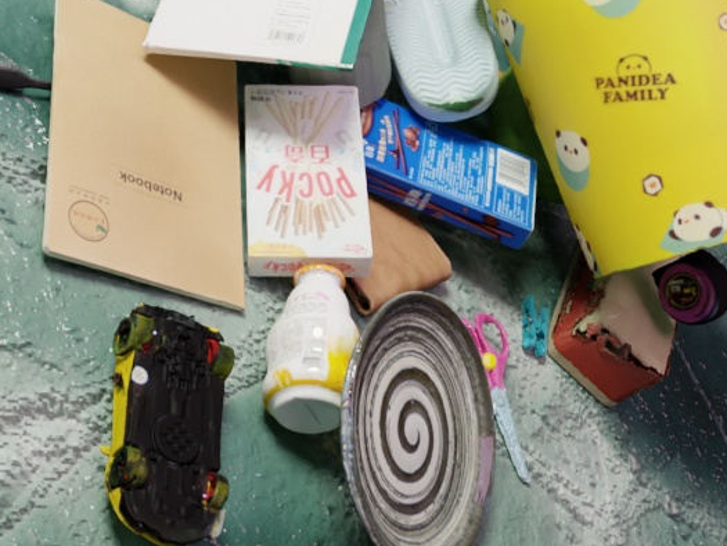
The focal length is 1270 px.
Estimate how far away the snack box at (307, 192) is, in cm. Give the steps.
Edge pixels: (289, 84), (292, 275)
Actual span across the view ~ 13.6 cm
Span in pixels = sqrt((292 - 289)**2 + (275 - 84)**2) = 191 px
Depth = focal length * actual span / span in pixels = 1270 * 13.6 / 191 = 90.4 cm
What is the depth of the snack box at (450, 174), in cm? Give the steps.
Edge pixels: (364, 141), (534, 207)
Actual span across the view ~ 14.2 cm
Span in pixels = sqrt((534 - 364)**2 + (207 - 141)**2) = 182 px
Depth = focal length * actual span / span in pixels = 1270 * 14.2 / 182 = 99.1 cm
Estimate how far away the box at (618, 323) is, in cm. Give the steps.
Edge pixels: (611, 274), (611, 406)
Actual span across the view ~ 11.1 cm
Span in pixels = 406 - 274 = 132 px
Depth = focal length * actual span / span in pixels = 1270 * 11.1 / 132 = 106.8 cm
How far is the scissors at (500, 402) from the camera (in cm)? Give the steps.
Edge pixels: (481, 312), (530, 481)
Actual span across the view ~ 13.1 cm
Span in pixels = sqrt((530 - 481)**2 + (481 - 312)**2) = 176 px
Depth = focal length * actual span / span in pixels = 1270 * 13.1 / 176 = 94.5 cm
